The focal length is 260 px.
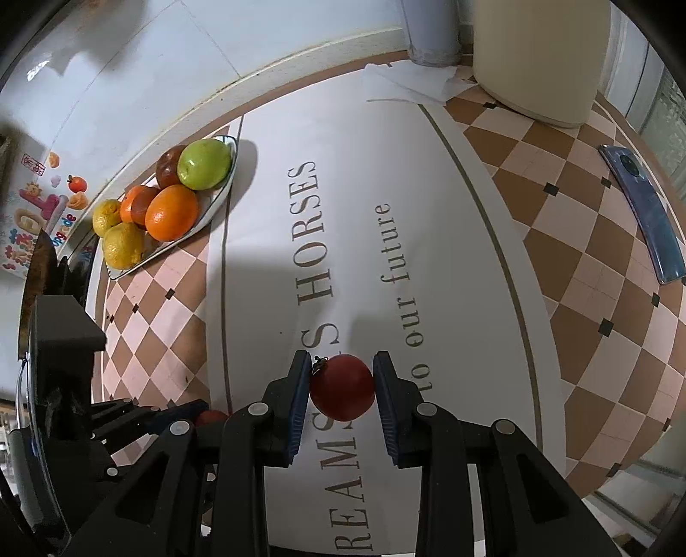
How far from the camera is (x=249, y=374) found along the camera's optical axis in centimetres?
19.3

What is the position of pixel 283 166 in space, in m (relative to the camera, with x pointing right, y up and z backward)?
(-0.059, 0.129, -0.247)

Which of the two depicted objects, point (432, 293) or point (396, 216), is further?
point (396, 216)

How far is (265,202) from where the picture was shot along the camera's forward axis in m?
0.238

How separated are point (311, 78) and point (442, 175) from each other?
0.276 m

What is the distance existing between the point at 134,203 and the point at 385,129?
302 millimetres

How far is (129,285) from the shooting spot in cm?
28.6

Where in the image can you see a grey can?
(428, 34)

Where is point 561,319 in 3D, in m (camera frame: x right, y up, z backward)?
(0.152, -0.020, -0.135)

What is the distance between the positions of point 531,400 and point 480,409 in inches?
1.48

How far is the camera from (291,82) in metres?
0.307

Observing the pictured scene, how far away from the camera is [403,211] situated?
193 mm

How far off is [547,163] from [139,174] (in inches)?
25.62

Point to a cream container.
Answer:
(535, 59)

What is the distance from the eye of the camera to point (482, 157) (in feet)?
0.606

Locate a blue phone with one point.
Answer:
[643,210]

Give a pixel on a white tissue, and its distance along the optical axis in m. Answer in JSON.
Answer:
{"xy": [411, 84], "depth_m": 0.224}

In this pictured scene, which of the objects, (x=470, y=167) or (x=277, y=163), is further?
(x=277, y=163)

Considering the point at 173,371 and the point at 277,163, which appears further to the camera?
the point at 277,163

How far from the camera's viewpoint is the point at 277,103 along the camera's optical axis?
0.298m

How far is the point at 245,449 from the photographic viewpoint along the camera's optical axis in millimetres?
59
